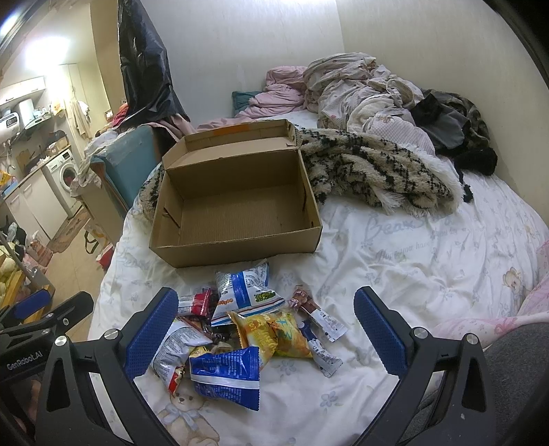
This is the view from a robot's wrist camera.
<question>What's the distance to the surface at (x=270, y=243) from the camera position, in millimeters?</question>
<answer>That's 330 mm.</answer>
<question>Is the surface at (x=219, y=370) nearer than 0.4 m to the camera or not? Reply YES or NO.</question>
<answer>YES.</answer>
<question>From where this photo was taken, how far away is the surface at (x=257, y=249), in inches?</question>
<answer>About 13.5 in.</answer>
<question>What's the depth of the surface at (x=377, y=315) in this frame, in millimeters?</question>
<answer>Approximately 81 mm.</answer>
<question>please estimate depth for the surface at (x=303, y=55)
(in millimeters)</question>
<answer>The depth is 1334 mm.</answer>
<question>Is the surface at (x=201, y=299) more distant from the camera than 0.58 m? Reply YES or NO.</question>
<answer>NO.</answer>
